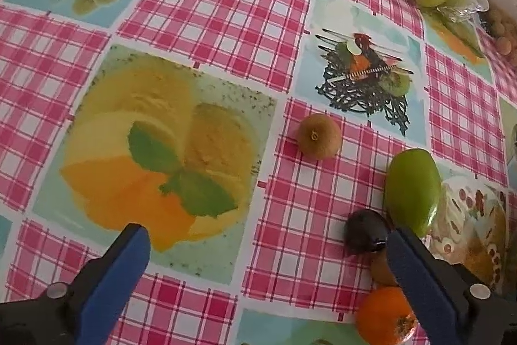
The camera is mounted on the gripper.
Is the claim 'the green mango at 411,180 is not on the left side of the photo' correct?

yes

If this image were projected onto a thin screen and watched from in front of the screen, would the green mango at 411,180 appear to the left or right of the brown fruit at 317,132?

right

